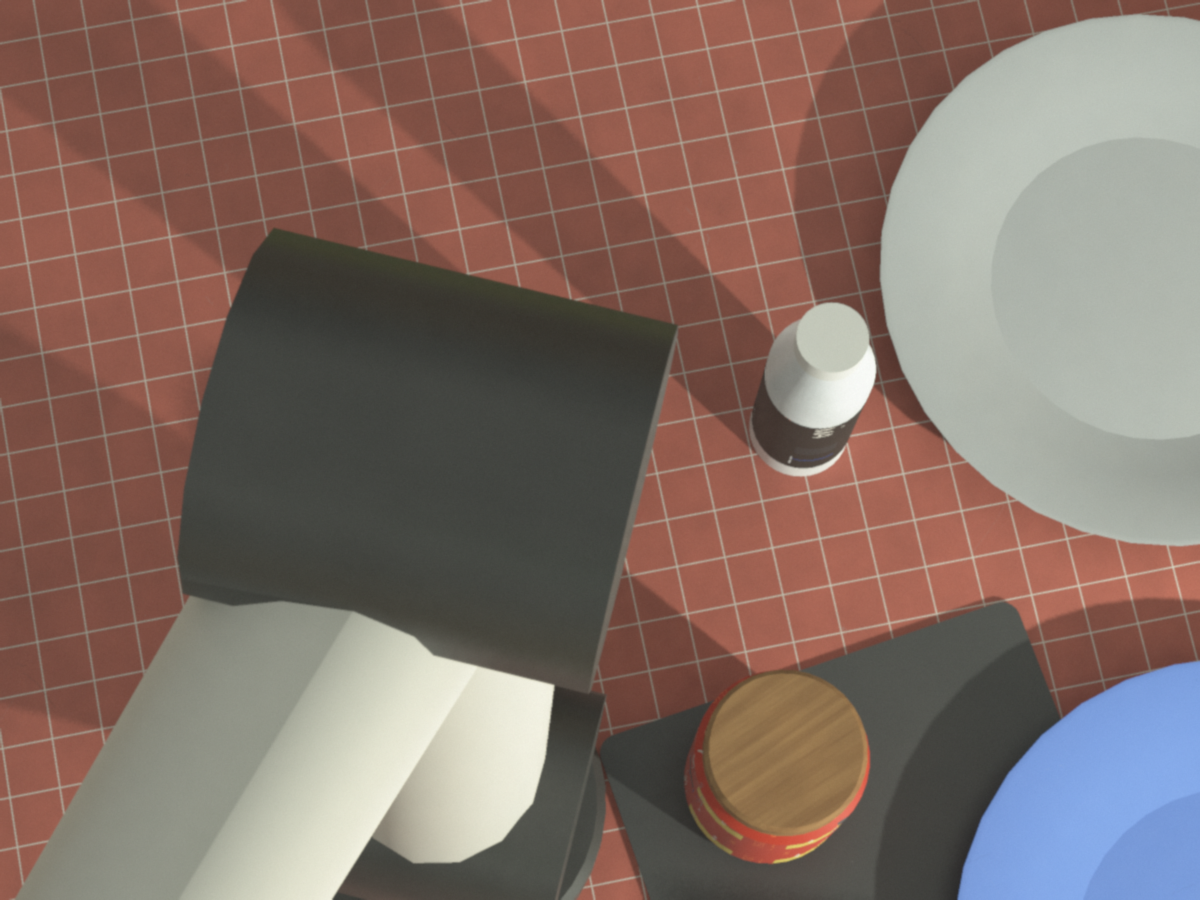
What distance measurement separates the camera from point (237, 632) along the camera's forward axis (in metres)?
0.726

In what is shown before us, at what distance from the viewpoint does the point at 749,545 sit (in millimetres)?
1224

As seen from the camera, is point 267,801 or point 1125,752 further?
point 1125,752

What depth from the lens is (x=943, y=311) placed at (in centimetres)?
124.1

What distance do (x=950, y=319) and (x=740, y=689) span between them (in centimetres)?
23.7

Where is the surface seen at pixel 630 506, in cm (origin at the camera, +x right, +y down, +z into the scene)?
(0.8, 1.4, 68.5)

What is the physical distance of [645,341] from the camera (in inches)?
28.01

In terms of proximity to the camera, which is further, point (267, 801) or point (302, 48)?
point (302, 48)

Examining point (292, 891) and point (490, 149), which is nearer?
point (292, 891)

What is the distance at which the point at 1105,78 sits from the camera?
1271 mm

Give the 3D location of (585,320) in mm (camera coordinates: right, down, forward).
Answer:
(-4, -35, 716)

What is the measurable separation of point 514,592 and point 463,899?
15.67 inches

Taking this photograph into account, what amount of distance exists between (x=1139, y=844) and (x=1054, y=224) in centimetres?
29.3

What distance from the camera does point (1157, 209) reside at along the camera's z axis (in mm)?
1265

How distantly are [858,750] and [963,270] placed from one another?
0.875 feet

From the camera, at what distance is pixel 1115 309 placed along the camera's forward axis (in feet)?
4.108

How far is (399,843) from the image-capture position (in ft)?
3.400

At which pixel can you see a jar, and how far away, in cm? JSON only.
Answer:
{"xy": [776, 766], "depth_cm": 109.3}
